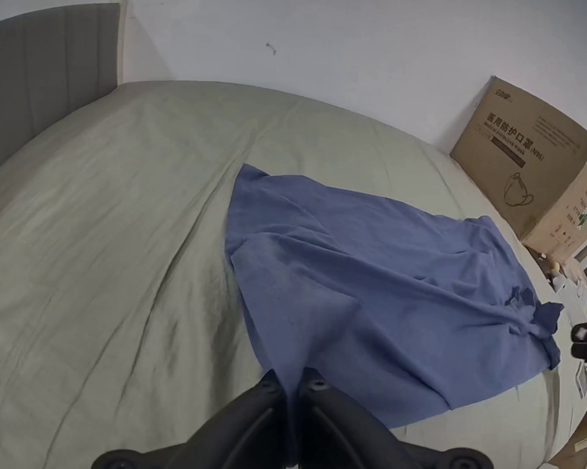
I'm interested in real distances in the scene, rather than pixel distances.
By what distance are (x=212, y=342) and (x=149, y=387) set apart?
62 mm

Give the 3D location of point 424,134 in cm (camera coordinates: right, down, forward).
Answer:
(60.1, -48.6, 97.9)

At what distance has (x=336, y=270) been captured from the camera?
24.0cm

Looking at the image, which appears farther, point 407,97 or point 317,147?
point 407,97

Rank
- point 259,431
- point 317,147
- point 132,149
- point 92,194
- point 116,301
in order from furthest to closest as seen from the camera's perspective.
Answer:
point 317,147 > point 132,149 > point 92,194 > point 116,301 > point 259,431

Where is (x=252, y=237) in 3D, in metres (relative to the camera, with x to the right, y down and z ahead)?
(-0.043, 0.003, 0.250)

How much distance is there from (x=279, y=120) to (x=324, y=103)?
40.9cm

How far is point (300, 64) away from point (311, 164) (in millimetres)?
640

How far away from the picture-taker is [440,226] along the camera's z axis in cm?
39.7

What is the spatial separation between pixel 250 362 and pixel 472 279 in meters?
0.336

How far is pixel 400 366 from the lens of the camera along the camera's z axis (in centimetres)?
18.0

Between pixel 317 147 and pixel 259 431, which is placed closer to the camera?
pixel 259 431

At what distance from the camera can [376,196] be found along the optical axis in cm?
39.0

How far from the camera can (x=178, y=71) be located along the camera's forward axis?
0.754 meters

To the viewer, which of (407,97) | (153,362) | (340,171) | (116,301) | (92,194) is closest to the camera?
(153,362)

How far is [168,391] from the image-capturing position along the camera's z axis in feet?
0.440

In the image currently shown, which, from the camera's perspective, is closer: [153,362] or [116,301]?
[153,362]

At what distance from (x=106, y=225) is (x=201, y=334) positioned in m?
0.172

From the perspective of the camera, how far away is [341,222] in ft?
1.040

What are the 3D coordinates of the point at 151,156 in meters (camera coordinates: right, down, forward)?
(-0.220, -0.131, 0.332)

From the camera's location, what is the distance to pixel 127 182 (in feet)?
0.915

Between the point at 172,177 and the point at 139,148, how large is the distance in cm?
12.6

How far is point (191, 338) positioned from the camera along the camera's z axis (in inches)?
6.61
